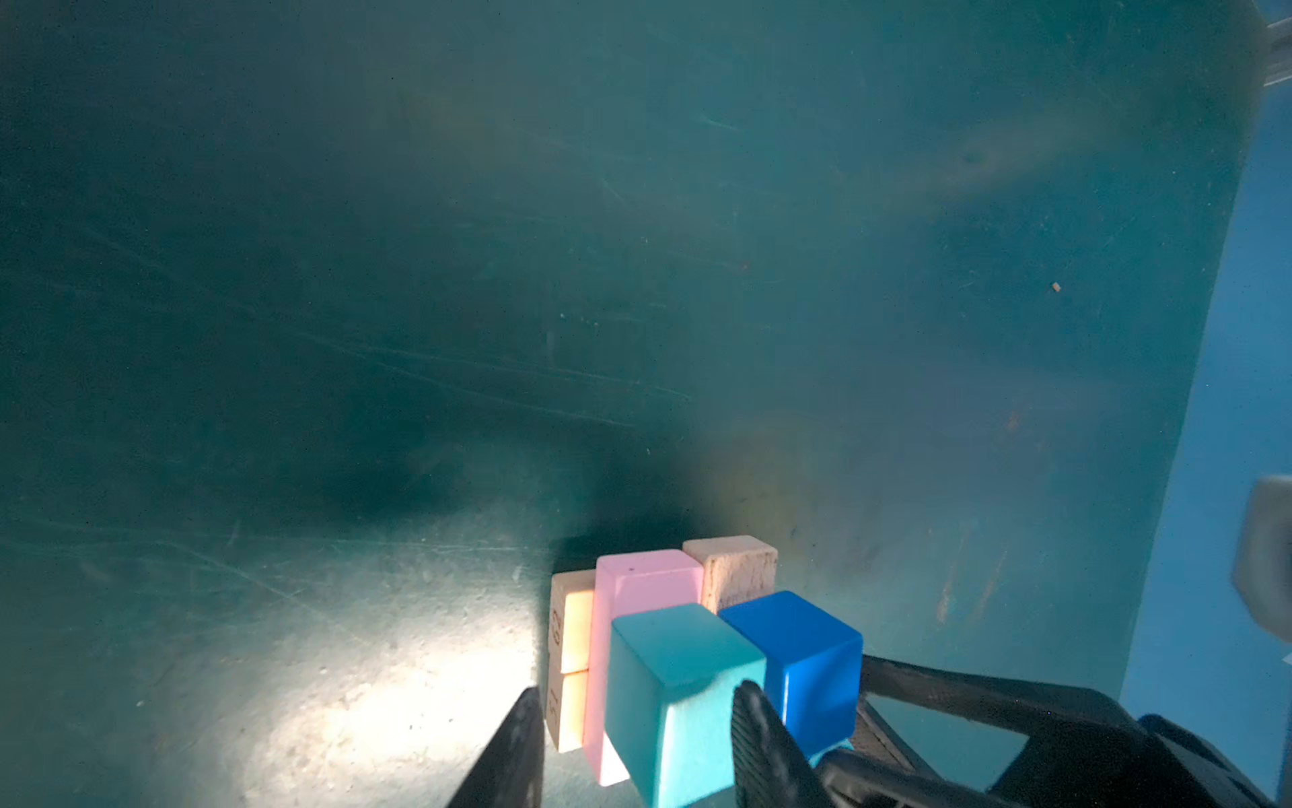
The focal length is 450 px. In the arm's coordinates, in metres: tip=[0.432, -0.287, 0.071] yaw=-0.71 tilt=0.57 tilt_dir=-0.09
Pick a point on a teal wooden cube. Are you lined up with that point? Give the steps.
Teal wooden cube: pixel (671, 665)
Where the gripper would land: (562, 601)
Offset right in the image ≈ 0.015 m
Offset up in the image ≈ -0.002 m
Image right, in the arm's axes = (cos(yaw), sin(yaw)) = (cos(-0.71), sin(-0.71)) = (0.758, -0.652)
Image up, in the arm's axes = (-sin(yaw), cos(yaw)) = (0.652, 0.758)
Move = offset right · image right + offset up · image up = 0.015 · (0.758, -0.652) + (-0.002) · (0.652, 0.758) = (0.010, -0.011) m
Target = tip + move = (0.432, -0.287) + (0.010, -0.011) = (0.442, -0.298) m
Distance to move = √(0.010² + (-0.011)²) = 0.015 m
Lined up (within 0.02 m)? 0.015 < 0.02, so yes
